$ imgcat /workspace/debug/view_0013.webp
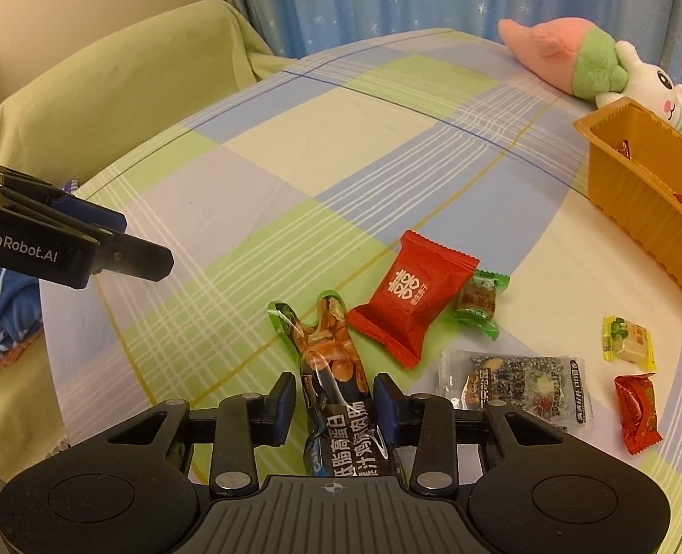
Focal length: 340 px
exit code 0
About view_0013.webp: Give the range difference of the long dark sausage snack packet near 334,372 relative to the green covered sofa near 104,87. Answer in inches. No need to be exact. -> -26 inches
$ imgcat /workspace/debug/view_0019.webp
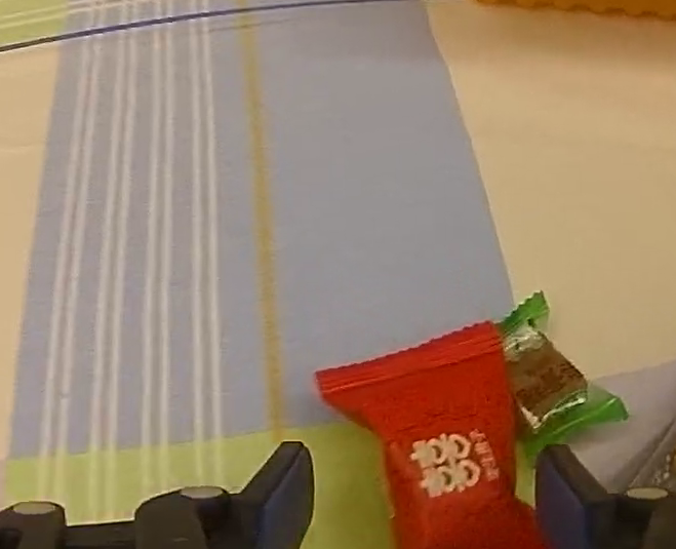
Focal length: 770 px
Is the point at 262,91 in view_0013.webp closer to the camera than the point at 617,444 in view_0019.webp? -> no
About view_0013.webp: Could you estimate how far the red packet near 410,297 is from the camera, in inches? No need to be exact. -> 7 inches
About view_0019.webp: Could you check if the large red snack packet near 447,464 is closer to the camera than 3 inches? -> no
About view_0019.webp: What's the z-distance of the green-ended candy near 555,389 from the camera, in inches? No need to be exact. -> 8 inches
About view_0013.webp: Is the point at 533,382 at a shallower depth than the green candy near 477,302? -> yes
